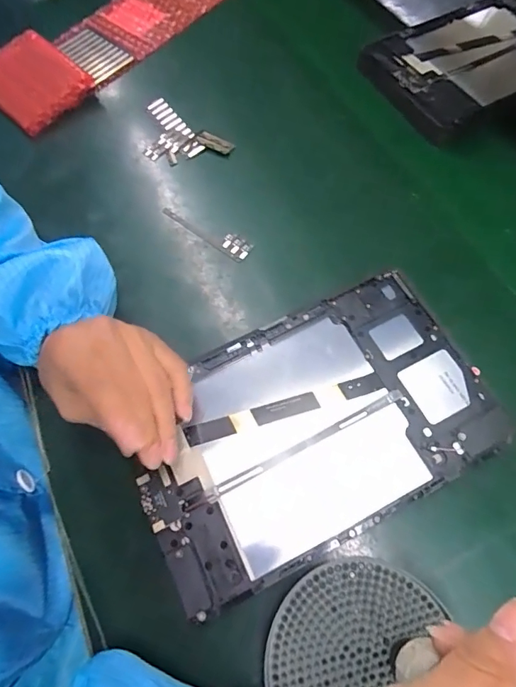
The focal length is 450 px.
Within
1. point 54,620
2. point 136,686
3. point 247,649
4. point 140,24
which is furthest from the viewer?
point 140,24

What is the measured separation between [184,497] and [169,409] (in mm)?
61

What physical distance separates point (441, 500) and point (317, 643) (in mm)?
119

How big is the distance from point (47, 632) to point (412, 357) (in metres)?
0.339

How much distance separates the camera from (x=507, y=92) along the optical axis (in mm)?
425

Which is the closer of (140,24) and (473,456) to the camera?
(473,456)

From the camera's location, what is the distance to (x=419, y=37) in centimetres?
46.6

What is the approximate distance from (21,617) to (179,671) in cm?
13.3

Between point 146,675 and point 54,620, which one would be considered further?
point 54,620

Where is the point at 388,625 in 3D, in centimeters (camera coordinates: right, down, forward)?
(7.8, 16.8, 28.0)

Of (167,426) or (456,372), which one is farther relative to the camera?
(456,372)

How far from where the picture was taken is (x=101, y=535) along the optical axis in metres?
0.329

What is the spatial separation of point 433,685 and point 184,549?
16.1cm

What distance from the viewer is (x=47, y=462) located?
0.339 meters

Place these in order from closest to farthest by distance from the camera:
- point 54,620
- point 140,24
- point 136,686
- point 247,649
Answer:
point 136,686
point 247,649
point 54,620
point 140,24

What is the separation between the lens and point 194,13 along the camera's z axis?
534 mm

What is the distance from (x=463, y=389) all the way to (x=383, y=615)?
151 millimetres

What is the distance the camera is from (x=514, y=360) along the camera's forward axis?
1.105 feet

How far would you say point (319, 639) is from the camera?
0.926 ft

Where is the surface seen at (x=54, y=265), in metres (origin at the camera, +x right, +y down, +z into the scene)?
(-0.145, -0.057, 0.316)

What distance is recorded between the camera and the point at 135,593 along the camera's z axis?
31.0 cm

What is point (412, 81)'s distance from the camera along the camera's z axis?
437 mm

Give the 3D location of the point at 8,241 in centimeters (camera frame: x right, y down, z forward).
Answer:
(-18.9, -7.8, 33.4)
